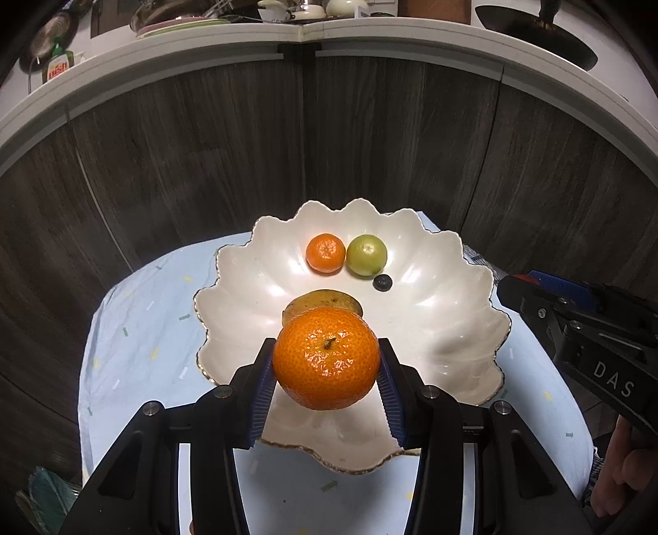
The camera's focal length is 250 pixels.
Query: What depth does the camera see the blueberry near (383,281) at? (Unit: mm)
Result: 285
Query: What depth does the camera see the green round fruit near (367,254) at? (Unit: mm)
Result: 276
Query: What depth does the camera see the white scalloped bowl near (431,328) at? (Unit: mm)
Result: 252
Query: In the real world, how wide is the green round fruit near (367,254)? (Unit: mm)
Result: 48
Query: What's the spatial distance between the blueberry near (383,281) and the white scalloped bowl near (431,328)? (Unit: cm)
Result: 7.7
